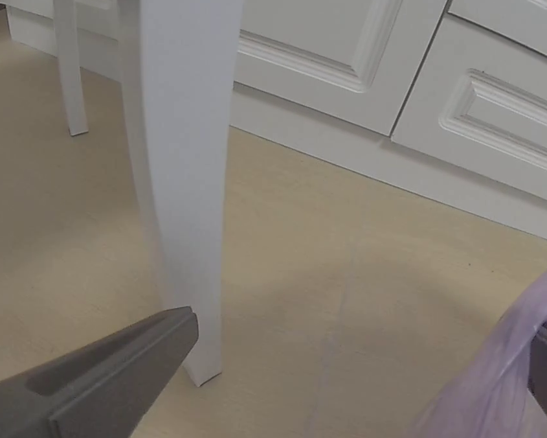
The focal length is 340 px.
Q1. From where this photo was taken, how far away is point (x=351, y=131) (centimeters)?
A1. 43.6 centimeters, roughly.

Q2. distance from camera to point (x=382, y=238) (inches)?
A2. About 16.4 inches.

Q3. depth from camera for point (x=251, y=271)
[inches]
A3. Depth: 14.4 inches.

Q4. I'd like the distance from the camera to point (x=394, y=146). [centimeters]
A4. About 42.7 centimeters from the camera.

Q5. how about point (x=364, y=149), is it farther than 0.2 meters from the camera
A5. Yes.

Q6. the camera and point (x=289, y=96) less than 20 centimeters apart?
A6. No.

